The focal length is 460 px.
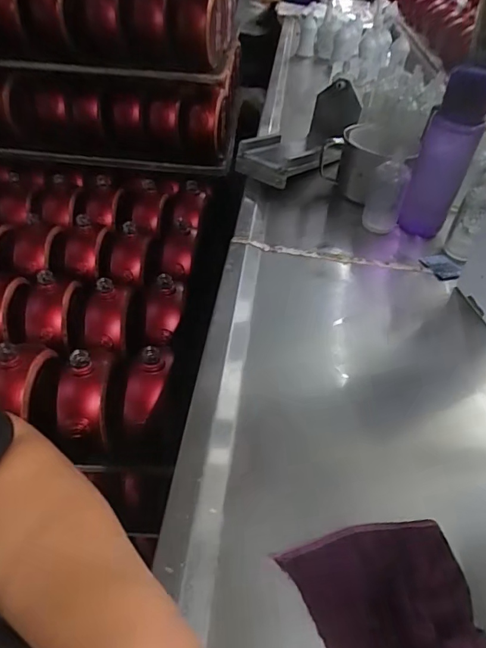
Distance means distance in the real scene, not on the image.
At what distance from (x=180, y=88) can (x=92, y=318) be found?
0.548 metres

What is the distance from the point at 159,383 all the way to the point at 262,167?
0.399 m

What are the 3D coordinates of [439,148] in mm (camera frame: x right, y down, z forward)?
(282, -250, 647)

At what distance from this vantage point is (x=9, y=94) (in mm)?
948

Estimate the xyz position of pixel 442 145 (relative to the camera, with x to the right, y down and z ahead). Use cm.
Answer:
(28.3, -25.3, 64.2)

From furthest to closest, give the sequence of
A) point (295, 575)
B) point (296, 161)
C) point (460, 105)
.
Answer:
point (296, 161) → point (460, 105) → point (295, 575)

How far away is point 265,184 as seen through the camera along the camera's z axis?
0.765 metres

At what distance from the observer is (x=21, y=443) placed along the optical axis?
30.2cm

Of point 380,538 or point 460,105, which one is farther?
point 460,105

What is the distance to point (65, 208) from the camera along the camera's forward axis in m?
0.970

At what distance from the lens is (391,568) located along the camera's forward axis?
0.316 meters

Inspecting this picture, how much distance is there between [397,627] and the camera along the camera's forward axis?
289mm

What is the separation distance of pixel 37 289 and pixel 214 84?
1.707ft

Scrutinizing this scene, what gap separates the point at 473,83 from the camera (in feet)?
1.916

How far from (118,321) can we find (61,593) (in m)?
0.484

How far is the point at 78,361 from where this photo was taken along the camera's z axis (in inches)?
22.29

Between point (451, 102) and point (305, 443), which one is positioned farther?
point (305, 443)

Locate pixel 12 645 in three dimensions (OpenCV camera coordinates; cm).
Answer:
(-12.9, 18.0, 26.1)

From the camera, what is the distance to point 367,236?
0.727 metres

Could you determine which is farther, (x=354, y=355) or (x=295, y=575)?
(x=354, y=355)

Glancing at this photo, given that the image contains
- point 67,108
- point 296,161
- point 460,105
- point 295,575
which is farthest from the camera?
point 67,108

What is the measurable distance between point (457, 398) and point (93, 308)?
537 mm

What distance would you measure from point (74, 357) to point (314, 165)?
522mm
